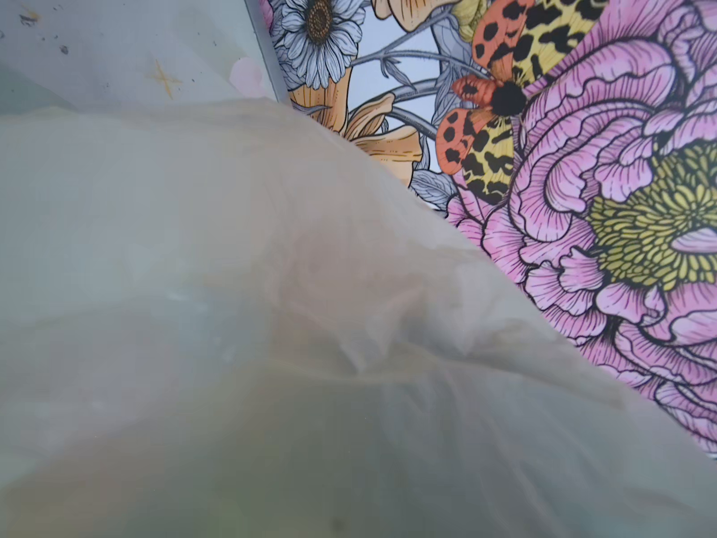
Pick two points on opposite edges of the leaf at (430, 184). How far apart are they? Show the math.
Actual span ≈ 4.7 cm
Opposite edges: (412, 175), (451, 196)
Span in pixels = sqrt((451 - 412)^2 + (196 - 175)^2) = 44 px
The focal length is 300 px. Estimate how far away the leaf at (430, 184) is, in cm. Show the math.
Distance from the camera = focal length * actual span / span in pixels = 300 * 4.7 / 44 = 32.0 cm
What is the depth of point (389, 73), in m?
0.312
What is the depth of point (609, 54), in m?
0.217
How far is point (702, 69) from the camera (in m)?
0.195
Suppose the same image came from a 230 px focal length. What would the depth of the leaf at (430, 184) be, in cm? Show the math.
Distance from the camera = focal length * actual span / span in pixels = 230 * 4.7 / 44 = 24.6 cm
